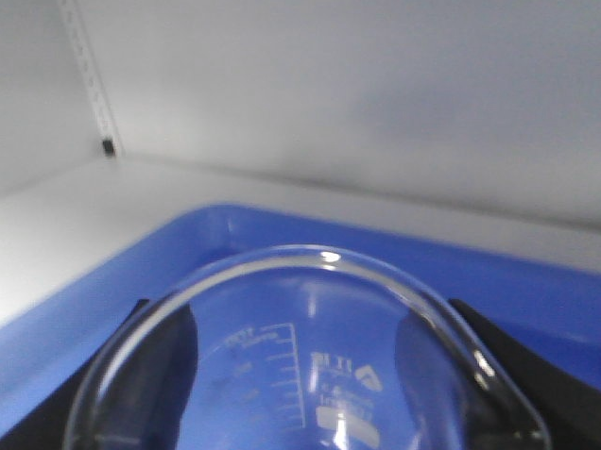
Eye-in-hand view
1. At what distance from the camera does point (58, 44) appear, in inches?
That's 22.3 inches.
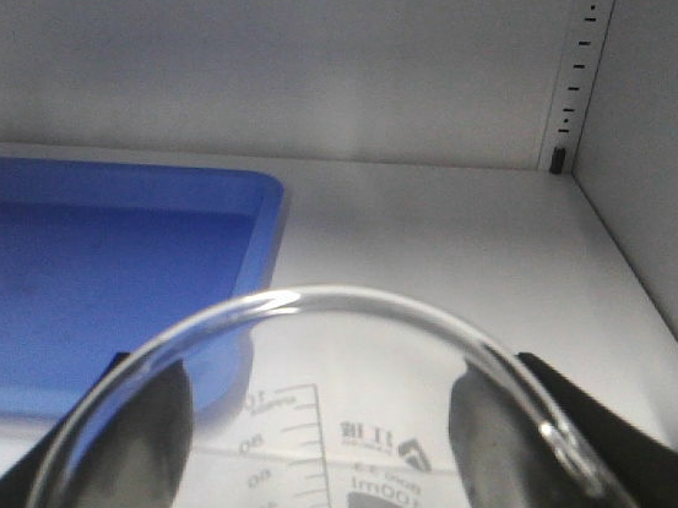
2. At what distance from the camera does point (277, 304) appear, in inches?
That's 4.2 inches.
